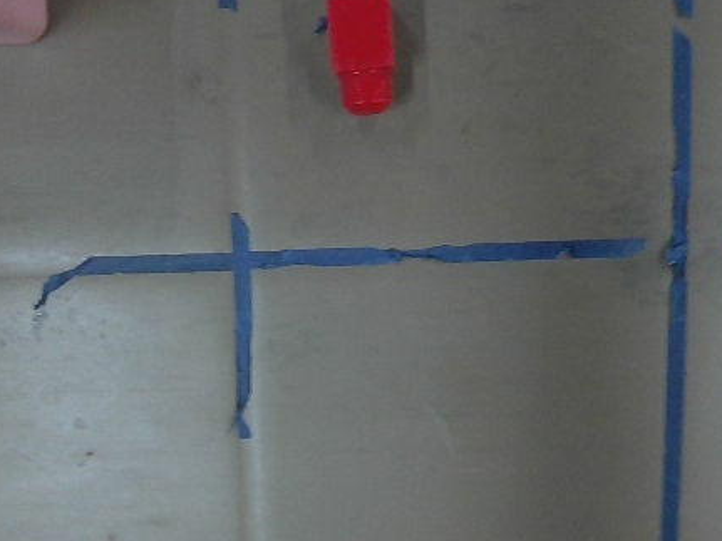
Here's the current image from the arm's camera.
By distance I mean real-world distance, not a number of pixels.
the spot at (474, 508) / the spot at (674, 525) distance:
11.3 centimeters.
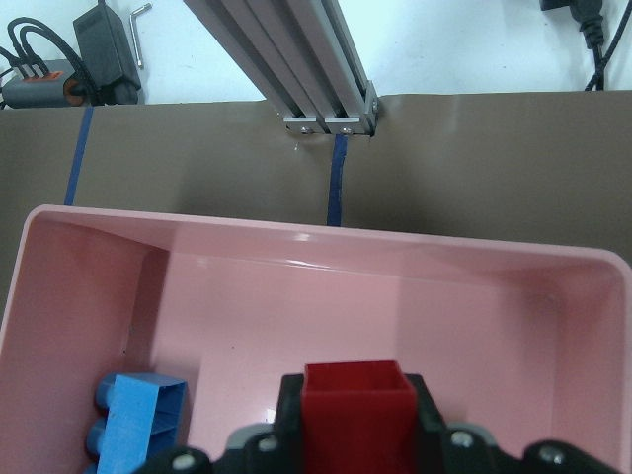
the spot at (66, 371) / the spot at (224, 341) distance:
10.7 centimeters.
